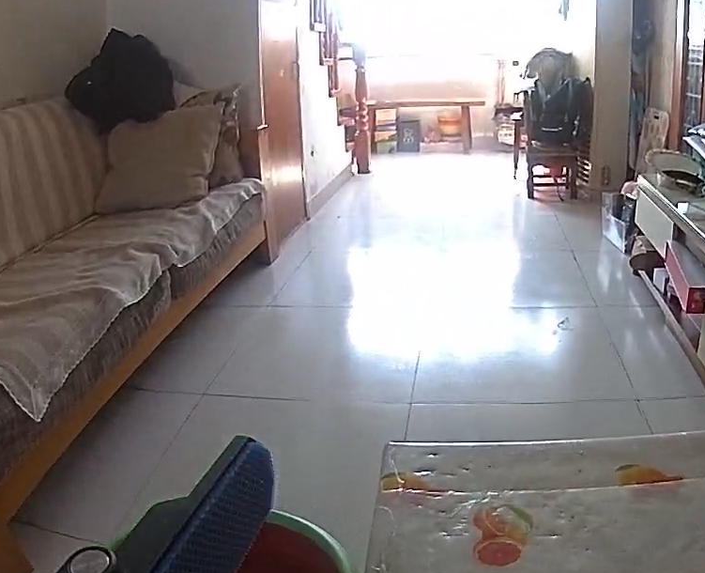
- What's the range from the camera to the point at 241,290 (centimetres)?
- 228.9 cm
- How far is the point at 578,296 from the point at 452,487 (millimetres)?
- 1613 mm
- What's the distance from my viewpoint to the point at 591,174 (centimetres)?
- 313.9 cm
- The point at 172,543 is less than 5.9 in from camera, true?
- yes
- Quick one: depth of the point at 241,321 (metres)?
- 2.016 m
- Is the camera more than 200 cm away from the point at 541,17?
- yes
